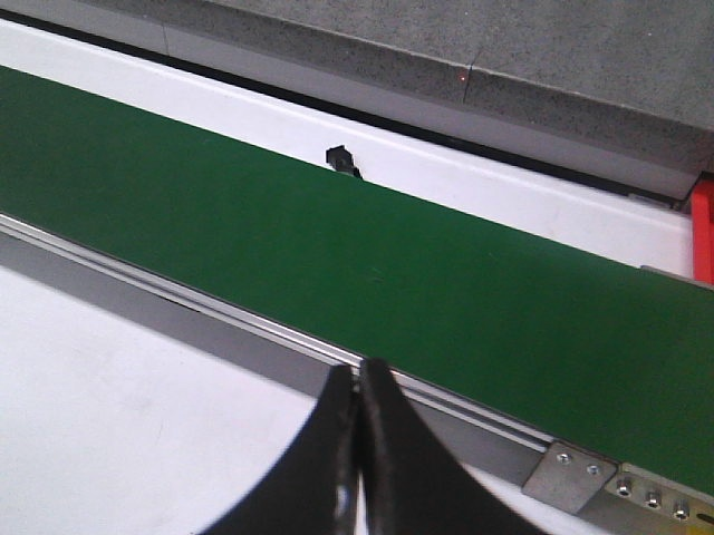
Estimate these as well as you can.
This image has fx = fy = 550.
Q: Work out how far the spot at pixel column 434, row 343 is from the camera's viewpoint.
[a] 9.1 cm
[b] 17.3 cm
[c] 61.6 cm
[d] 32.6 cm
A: [d] 32.6 cm
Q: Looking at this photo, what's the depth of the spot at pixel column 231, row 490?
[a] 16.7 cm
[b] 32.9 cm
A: [b] 32.9 cm
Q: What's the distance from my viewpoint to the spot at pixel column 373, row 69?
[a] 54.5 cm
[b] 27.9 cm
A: [a] 54.5 cm
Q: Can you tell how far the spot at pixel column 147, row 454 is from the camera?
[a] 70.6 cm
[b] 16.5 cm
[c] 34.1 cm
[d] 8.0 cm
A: [c] 34.1 cm
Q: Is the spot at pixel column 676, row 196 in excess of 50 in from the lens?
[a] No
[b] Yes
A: [a] No
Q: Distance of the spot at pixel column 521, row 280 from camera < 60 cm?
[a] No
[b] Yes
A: [b] Yes
